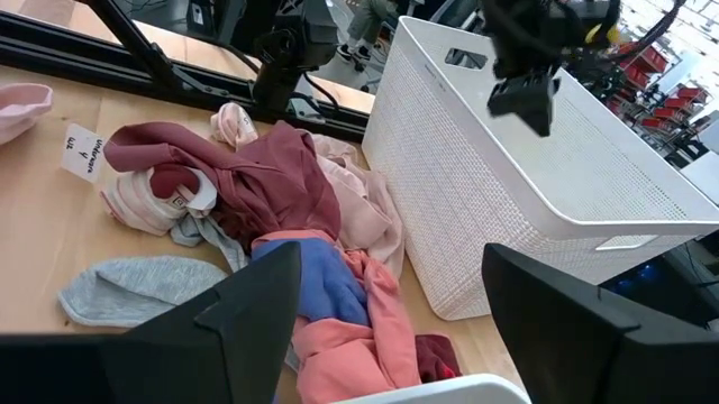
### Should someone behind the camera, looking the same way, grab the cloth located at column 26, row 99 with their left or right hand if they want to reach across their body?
Right

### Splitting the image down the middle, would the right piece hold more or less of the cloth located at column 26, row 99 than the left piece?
Less

